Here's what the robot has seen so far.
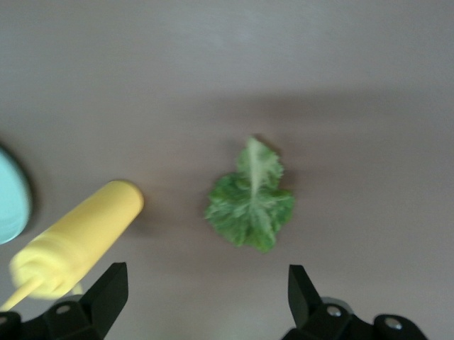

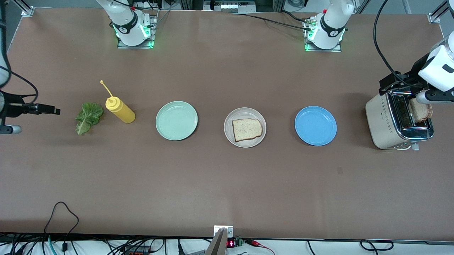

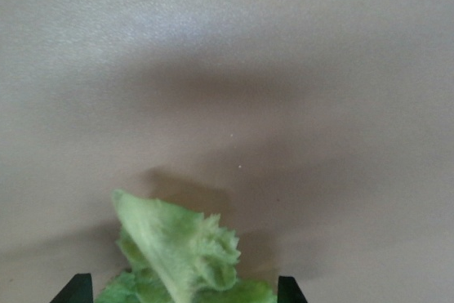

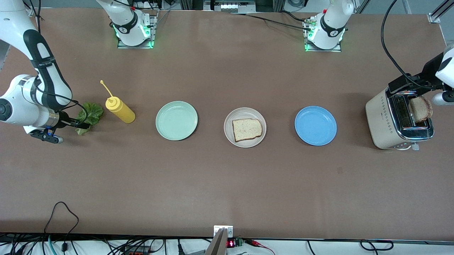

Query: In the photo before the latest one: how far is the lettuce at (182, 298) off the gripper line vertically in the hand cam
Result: 0.2 in down.
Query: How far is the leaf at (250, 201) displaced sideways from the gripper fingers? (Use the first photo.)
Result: 1.7 in to the right.
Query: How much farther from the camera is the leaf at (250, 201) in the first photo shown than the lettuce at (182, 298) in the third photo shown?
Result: 8.3 in.
